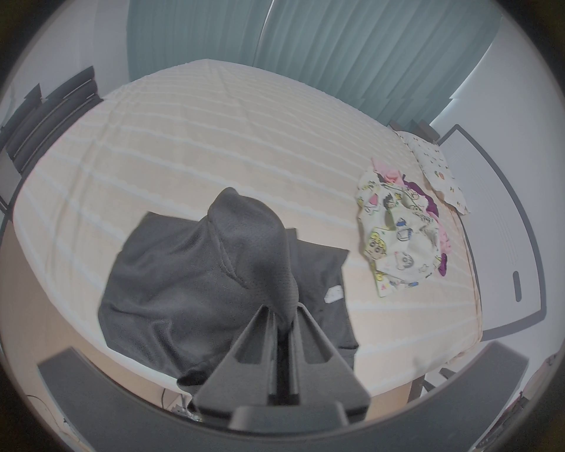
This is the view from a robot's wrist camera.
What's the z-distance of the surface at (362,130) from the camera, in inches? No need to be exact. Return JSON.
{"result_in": 25}

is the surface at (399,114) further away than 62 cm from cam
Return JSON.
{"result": true}

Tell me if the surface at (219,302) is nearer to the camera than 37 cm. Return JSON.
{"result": true}

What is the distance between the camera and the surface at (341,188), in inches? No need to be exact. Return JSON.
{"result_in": 14}

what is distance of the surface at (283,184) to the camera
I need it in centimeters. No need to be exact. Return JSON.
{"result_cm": 29}

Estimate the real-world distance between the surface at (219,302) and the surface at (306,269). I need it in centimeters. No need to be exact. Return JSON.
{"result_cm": 13}

